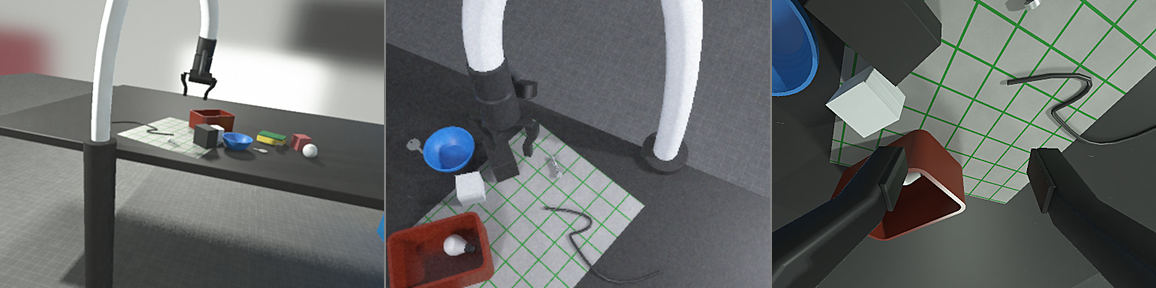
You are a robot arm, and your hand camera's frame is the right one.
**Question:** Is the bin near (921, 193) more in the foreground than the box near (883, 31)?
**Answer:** No

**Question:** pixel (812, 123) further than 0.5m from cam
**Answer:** No

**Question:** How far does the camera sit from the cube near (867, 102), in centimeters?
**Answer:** 17.4cm

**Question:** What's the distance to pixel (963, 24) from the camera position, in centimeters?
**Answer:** 17.8cm

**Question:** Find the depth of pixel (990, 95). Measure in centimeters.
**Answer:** 22.6cm

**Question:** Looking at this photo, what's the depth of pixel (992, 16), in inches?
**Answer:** 6.9in

